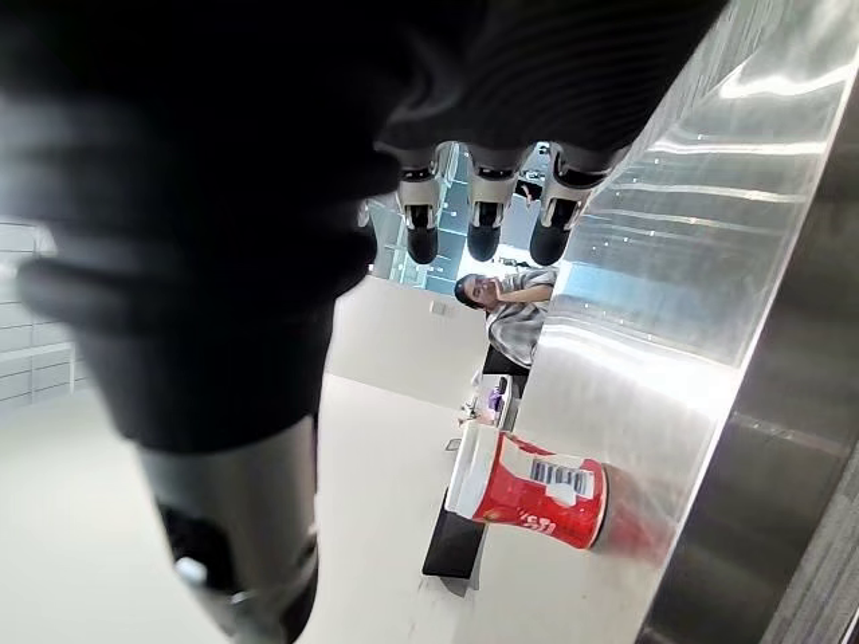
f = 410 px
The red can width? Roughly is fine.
0.05 metres
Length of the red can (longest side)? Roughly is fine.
0.09 metres
